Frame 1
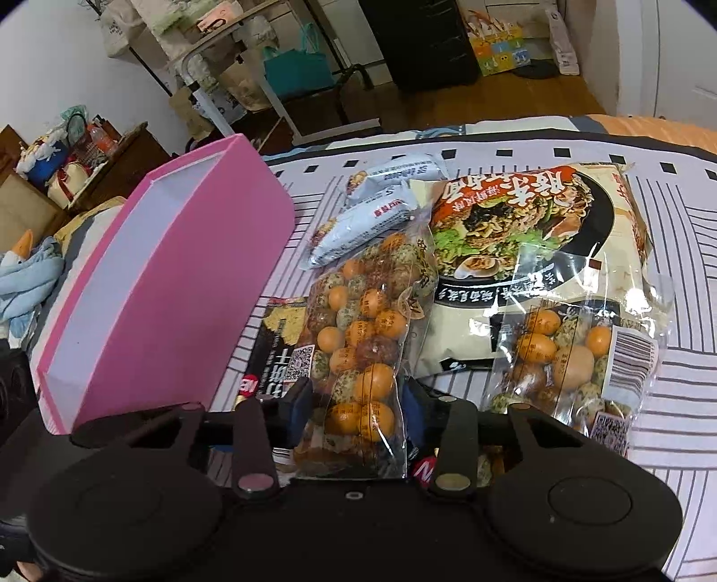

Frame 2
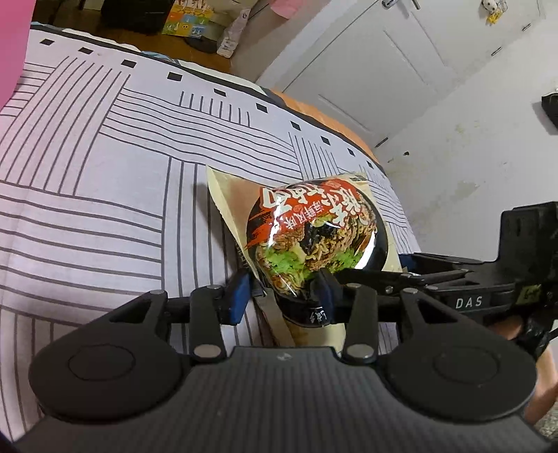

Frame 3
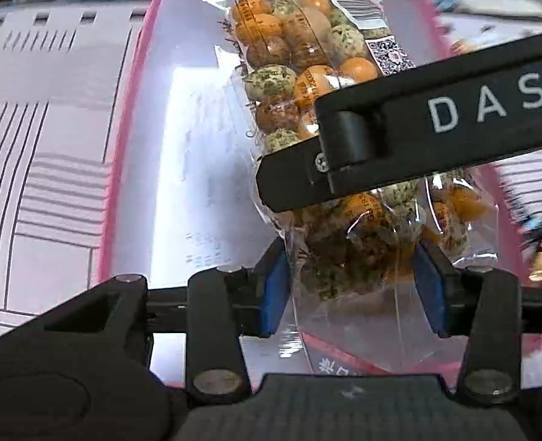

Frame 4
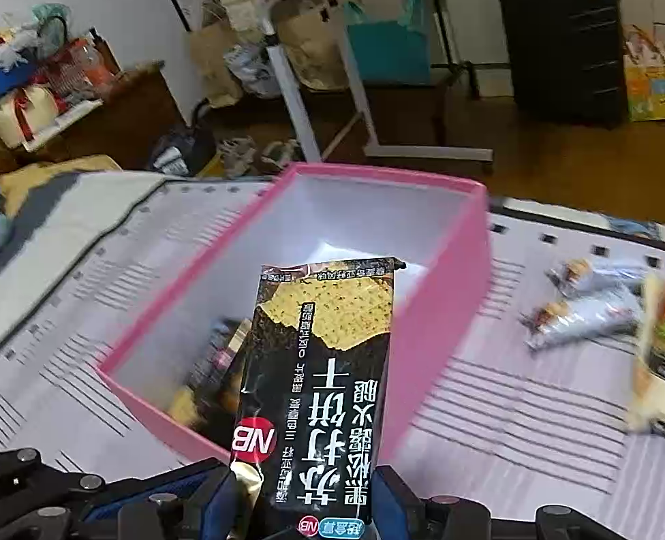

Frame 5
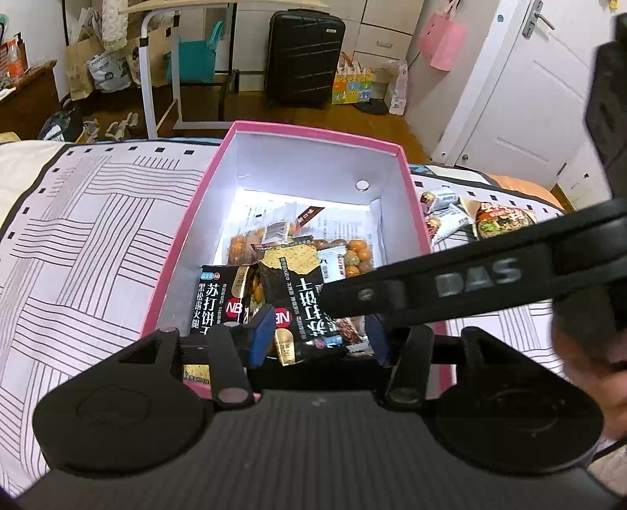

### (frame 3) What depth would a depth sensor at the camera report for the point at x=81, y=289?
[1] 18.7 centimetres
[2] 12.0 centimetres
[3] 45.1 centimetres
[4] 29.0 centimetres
4

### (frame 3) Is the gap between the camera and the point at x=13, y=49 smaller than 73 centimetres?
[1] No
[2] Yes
2

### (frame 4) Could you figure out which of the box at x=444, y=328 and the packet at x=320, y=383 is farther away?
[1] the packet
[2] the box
2

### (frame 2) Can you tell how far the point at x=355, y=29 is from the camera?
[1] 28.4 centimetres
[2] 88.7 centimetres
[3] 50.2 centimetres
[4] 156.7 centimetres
2

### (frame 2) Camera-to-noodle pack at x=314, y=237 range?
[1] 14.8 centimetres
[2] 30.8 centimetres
1

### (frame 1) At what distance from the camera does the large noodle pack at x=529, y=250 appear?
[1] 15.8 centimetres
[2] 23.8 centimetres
1

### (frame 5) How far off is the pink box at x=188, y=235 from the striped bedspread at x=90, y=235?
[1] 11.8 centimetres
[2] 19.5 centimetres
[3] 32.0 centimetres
2

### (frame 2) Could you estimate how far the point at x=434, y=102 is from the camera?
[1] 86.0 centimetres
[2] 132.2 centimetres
2

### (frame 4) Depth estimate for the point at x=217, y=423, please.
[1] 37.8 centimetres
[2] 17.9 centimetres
1

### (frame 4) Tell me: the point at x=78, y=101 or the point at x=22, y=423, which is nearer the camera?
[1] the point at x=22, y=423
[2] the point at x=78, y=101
1

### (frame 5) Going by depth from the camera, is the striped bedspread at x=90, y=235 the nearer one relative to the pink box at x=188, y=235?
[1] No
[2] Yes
1

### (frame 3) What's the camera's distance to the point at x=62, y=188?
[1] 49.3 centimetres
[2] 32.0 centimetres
2

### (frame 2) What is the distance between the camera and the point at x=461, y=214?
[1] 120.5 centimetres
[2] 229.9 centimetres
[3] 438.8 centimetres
1

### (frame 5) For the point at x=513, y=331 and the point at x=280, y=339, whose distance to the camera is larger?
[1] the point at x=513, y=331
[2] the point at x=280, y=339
1

